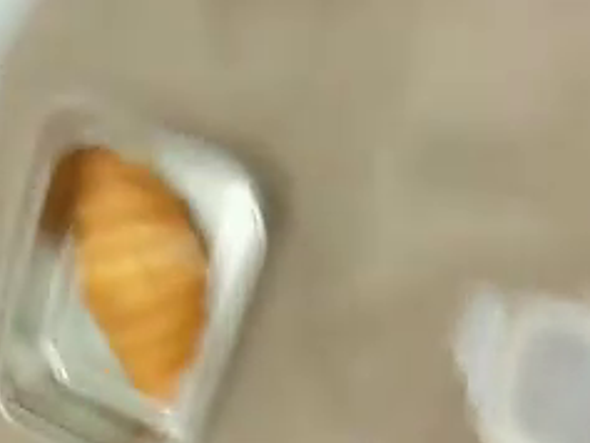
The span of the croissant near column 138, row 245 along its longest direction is 13.3 cm.
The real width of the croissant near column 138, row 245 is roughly 7.0 cm.
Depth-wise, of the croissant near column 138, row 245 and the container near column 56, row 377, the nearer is the croissant.
